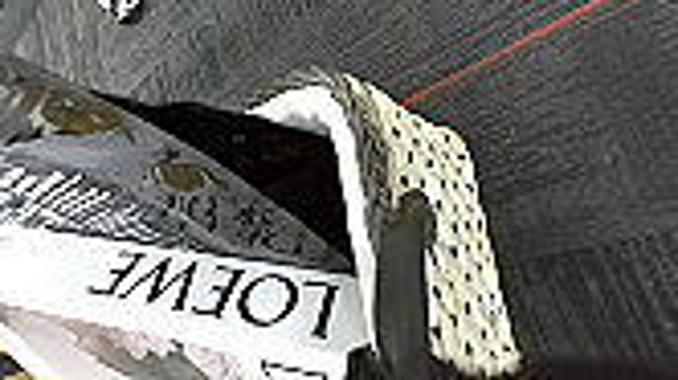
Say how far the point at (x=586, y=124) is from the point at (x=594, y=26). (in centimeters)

10.9 cm

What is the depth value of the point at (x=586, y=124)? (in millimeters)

406 mm

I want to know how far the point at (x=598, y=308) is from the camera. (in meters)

0.402 m

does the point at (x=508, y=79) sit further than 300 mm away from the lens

yes

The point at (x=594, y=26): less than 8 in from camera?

no

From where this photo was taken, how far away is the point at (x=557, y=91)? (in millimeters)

420 mm

